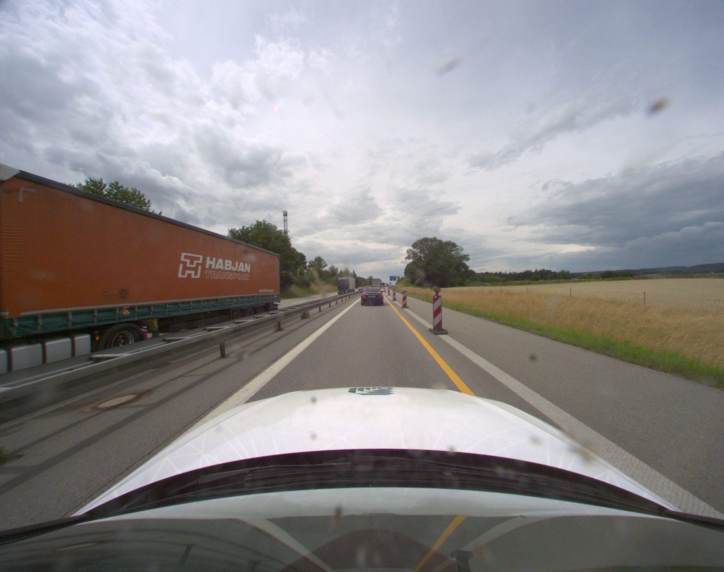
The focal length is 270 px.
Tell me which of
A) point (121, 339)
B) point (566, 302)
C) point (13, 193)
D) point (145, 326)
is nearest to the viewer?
point (13, 193)

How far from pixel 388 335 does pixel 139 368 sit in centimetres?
595

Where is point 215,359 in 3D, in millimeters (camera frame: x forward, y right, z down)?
(6562, -3670, 1784)

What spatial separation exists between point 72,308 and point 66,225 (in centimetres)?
176

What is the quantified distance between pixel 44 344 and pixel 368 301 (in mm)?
16558

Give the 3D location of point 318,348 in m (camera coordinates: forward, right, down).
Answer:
(6.65, -1.19, 1.56)

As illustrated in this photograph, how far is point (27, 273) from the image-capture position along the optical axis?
16.6 feet

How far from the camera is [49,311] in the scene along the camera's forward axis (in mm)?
5378

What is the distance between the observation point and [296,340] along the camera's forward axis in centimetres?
794

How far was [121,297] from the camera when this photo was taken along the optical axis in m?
6.86

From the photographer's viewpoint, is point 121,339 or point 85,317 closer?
point 85,317

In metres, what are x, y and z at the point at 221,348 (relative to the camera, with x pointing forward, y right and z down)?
(8.00, -4.29, 1.87)

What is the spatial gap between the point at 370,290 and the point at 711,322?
16415mm

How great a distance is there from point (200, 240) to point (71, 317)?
15.8 ft

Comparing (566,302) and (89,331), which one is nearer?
(89,331)

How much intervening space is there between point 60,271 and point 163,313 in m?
2.86

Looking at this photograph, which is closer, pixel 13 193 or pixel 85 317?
pixel 13 193

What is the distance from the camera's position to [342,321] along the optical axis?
1199cm

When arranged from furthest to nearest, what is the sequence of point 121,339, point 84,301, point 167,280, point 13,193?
point 167,280, point 121,339, point 84,301, point 13,193

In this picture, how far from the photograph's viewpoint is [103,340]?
6.48m

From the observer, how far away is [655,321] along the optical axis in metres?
11.6

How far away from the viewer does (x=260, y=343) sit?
801cm

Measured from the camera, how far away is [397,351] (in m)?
6.34
